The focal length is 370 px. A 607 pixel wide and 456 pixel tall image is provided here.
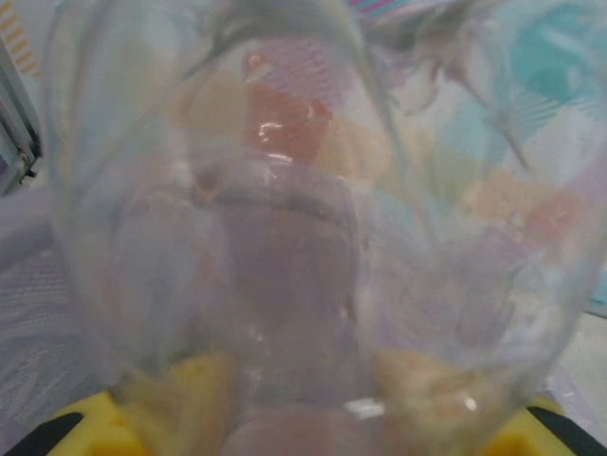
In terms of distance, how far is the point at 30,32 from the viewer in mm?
337

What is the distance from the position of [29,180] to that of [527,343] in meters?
0.64

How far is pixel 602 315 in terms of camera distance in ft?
1.83

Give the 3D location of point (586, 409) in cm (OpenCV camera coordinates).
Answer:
(37.0, 23.1, 47.4)

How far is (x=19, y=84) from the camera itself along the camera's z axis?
0.39 m

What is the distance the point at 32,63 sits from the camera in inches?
14.43

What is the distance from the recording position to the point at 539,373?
47.4 centimetres

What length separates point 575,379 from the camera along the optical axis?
1.606 feet

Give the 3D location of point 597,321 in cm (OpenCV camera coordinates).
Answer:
(44.3, 13.7, 54.6)

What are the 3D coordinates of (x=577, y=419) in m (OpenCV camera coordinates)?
(0.350, 0.238, 0.463)

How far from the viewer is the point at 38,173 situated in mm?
424

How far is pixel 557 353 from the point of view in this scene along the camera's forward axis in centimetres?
49.8

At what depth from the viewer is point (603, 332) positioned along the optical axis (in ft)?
1.77
